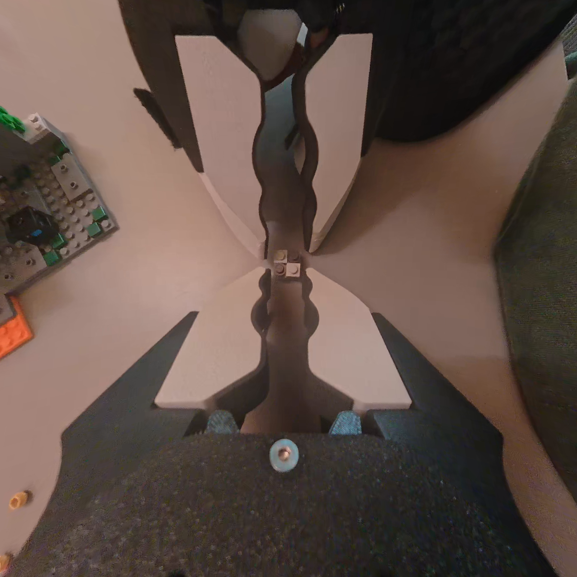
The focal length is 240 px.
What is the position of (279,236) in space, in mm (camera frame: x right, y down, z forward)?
(-6, -33, 156)

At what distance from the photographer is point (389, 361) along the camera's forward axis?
0.245 feet

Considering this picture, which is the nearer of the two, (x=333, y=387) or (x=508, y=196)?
(x=333, y=387)

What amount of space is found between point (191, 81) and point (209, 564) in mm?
125

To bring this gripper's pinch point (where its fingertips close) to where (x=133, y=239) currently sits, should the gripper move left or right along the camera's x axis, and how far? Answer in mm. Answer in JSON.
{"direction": "left", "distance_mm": 103}

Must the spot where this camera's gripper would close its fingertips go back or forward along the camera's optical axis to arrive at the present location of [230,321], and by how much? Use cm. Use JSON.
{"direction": "back", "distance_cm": 5.5}

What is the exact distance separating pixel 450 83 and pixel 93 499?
9.13 inches

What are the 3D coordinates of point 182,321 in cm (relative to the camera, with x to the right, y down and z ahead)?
(-3.8, 1.2, 8.8)

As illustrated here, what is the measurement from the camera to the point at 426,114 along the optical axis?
14.6 centimetres

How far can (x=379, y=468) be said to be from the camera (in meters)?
0.047

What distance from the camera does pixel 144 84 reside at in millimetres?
186

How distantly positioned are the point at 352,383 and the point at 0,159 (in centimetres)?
25.8

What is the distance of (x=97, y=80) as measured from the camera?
0.189 metres

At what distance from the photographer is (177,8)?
0.074 meters

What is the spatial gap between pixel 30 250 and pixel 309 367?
20.7 centimetres

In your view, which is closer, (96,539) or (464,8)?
(96,539)

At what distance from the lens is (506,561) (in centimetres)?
3.8

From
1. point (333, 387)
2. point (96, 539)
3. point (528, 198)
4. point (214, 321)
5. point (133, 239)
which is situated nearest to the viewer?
point (96, 539)

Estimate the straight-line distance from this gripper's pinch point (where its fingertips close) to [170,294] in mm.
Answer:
76

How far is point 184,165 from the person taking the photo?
0.171 m

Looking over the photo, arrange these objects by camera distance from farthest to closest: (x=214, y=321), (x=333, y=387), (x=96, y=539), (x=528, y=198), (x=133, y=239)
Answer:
(x=133, y=239) > (x=528, y=198) > (x=214, y=321) > (x=333, y=387) > (x=96, y=539)

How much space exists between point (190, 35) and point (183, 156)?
104mm

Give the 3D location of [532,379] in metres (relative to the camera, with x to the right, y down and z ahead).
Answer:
(0.124, 0.046, 0.123)

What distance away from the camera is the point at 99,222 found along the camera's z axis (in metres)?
0.163

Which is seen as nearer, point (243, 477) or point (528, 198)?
point (243, 477)

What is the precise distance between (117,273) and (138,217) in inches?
1.59

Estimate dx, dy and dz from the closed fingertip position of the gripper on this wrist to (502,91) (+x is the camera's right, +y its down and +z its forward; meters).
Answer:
(0.145, -0.122, 0.018)
